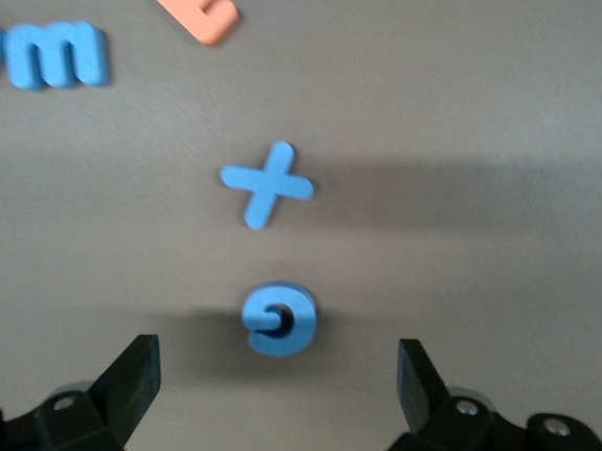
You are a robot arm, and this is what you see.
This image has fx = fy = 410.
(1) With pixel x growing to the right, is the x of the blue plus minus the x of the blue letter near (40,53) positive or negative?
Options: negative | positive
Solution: positive
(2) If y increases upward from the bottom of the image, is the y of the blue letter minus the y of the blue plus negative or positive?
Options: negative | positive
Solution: positive
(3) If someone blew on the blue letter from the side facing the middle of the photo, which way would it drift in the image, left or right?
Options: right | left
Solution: left
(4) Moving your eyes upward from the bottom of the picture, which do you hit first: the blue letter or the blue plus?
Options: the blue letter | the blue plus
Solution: the blue plus
